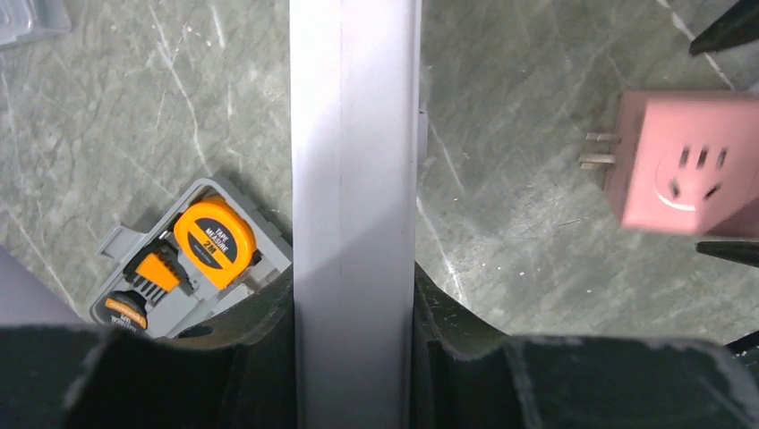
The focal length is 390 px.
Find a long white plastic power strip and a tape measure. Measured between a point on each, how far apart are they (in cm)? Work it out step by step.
Long white plastic power strip: pixel (354, 36), depth ≈ 8.0 cm
Tape measure: pixel (214, 239), depth ≈ 27.5 cm
Gap across the image ≈ 12.4 cm
Depth gap = 27.5 - 8.0 = 19.5 cm
Distance = √(gap across the image² + depth gap²) = √(12.4² + 19.5²) = 23.1 cm
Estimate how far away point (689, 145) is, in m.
0.161
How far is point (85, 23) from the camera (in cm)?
27.1
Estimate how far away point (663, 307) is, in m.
0.248
